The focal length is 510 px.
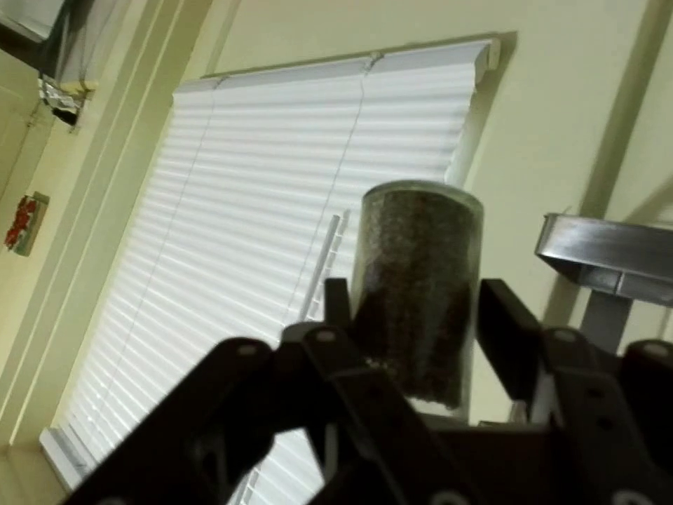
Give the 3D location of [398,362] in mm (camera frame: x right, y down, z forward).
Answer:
(17, 31, 143)

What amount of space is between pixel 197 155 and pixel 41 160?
24.73 inches

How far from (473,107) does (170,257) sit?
0.574 metres

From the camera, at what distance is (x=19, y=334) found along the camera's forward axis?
3.355 ft

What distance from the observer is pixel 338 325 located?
0.438 ft

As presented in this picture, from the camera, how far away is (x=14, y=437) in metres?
1.040

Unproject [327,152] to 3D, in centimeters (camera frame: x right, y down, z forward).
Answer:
(-1.3, -13.4, 68.9)

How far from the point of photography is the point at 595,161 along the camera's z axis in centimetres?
35.7

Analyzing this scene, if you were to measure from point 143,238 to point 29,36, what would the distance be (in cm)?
75.0

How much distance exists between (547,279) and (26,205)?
1244 mm

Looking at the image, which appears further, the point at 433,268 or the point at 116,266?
the point at 116,266

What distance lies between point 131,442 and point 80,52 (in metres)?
1.441

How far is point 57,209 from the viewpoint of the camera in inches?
42.55

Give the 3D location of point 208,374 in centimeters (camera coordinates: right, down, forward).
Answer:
(-2.7, 2.6, 10.7)

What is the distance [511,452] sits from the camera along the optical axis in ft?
0.298

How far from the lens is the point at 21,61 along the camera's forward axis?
128.8cm

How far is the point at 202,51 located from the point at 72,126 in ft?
1.202

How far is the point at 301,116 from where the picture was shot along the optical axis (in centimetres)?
74.5

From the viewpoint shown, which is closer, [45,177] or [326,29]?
[326,29]

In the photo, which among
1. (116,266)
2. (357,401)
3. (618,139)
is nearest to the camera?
(357,401)

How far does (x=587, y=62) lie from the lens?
38.4 cm

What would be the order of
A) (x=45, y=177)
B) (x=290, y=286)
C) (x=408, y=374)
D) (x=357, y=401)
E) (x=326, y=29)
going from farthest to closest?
(x=45, y=177)
(x=326, y=29)
(x=290, y=286)
(x=408, y=374)
(x=357, y=401)

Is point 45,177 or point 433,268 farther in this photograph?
point 45,177
